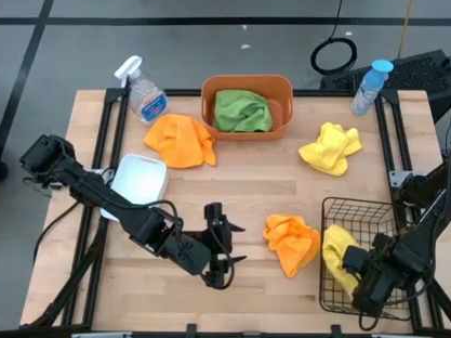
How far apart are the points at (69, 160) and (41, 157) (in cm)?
7.2
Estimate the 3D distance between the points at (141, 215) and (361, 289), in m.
0.451
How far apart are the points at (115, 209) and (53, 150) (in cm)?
17.2
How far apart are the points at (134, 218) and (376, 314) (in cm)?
54.6
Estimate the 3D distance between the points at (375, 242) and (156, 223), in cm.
51.4
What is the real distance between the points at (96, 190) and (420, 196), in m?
0.760
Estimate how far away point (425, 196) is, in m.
0.876
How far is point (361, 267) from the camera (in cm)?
76.2
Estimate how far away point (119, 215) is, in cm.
65.8
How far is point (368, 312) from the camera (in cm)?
74.1
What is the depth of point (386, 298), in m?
0.657
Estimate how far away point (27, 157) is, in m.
0.658
